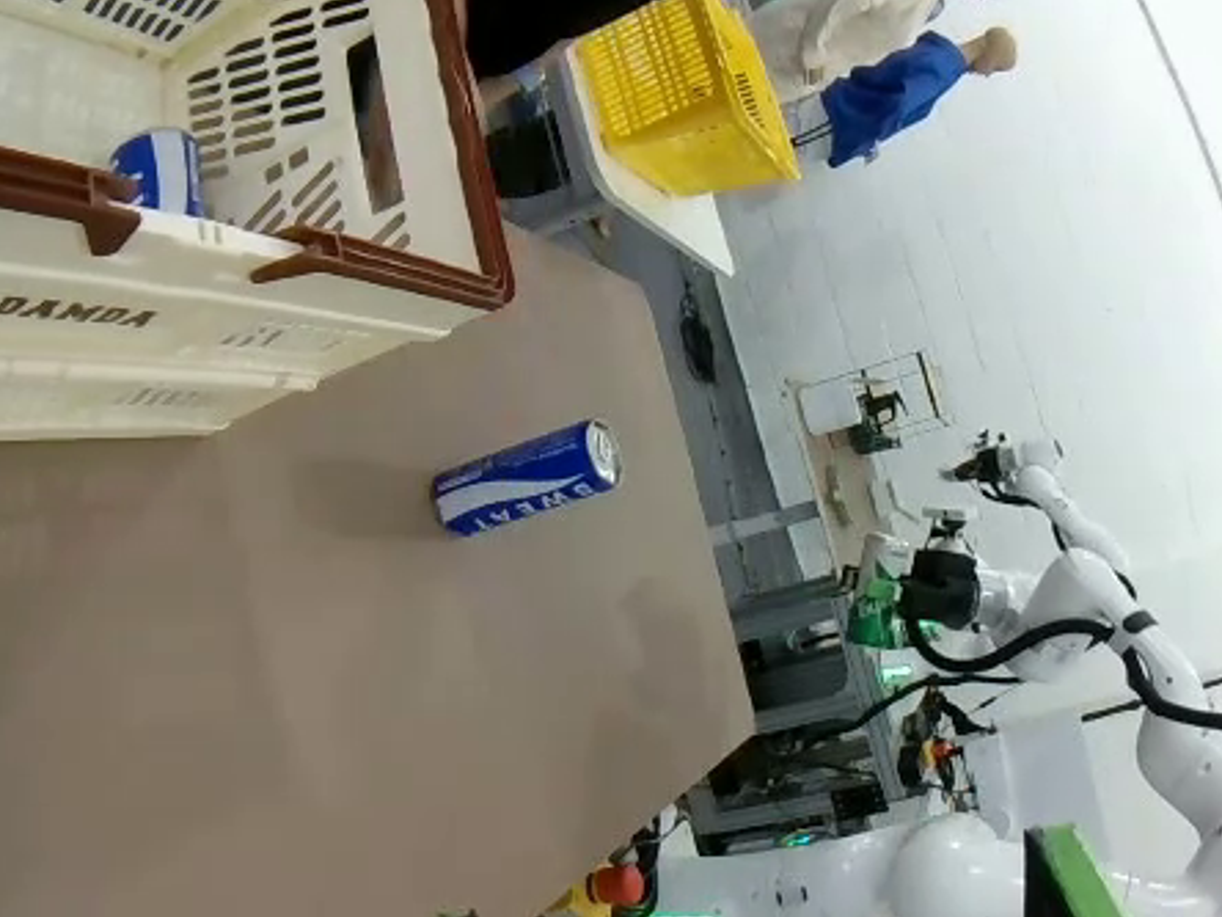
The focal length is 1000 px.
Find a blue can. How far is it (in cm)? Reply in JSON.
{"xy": [565, 466], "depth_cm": 69.1}
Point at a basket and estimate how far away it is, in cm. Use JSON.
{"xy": [675, 72], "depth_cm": 122.4}
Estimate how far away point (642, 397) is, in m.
1.245
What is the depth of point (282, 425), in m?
0.572
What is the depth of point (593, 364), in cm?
110.6
